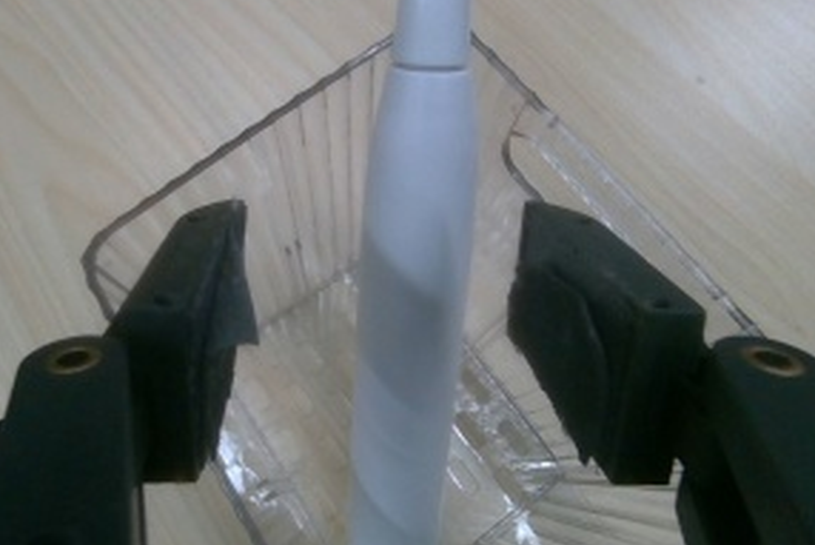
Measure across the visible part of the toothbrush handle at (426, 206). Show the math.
Real span ~ 2.1 cm
Edges: (367, 202), (475, 210)
Apparent span = sqrt((475 - 367)**2 + (210 - 202)**2) = 108 px
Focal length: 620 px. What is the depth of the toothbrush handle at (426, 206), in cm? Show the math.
Depth = focal length * real span / apparent span = 620 * 2.1 / 108 = 12.1 cm
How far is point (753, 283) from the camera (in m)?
0.226
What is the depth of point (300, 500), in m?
0.198
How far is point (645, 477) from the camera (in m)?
0.075
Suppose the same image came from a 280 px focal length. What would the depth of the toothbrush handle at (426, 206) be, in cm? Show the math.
Depth = focal length * real span / apparent span = 280 * 2.1 / 108 = 5.4 cm
